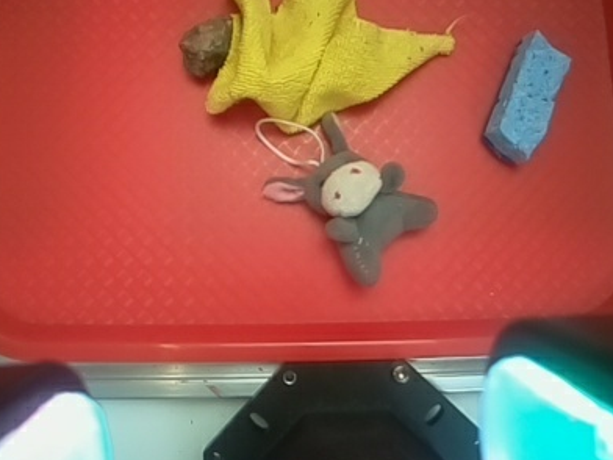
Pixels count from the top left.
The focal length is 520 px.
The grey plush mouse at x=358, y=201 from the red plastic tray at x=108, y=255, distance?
About 15 cm
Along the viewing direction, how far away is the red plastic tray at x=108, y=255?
About 30 cm
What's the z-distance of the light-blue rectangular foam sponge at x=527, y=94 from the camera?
About 29 cm
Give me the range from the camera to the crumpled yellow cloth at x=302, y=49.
About 27 cm
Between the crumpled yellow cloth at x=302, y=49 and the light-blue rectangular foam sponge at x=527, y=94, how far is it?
About 13 cm
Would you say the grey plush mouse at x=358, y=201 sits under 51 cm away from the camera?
Yep
